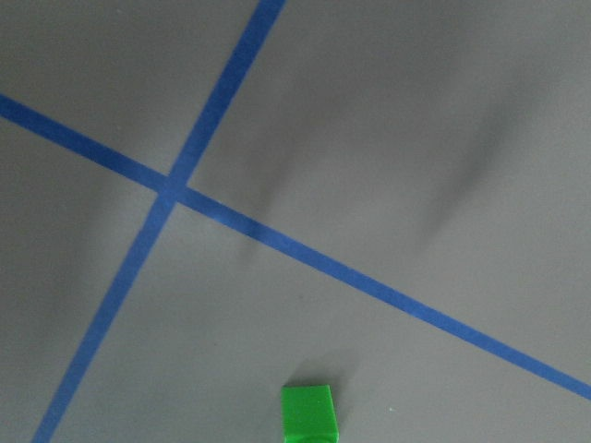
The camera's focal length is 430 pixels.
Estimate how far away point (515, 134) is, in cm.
21.9
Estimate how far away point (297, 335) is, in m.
0.26
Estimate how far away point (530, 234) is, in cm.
24.3
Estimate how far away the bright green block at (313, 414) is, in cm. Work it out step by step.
Physical size ≈ 3.1 cm
Edge pixels: (283, 416), (334, 413)
Size in pixels = √((334 - 283)² + (416 - 413)²) = 51 px
Distance from the camera = focal length · physical size / size in pixels = 430 · 3.1 / 51 = 26.1 cm
